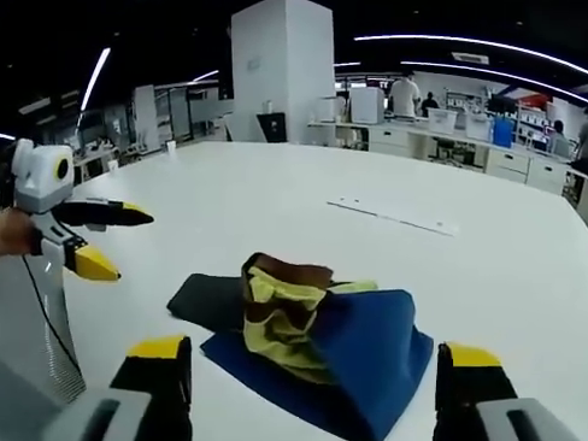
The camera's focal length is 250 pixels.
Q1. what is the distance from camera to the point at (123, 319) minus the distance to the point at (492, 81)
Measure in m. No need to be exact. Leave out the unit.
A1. -3.7

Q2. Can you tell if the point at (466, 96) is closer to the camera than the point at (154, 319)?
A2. No

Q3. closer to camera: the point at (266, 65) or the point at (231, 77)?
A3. point at (266, 65)

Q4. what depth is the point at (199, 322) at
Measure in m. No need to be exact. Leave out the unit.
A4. 0.3

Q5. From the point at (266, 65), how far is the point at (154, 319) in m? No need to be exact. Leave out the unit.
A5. 3.1

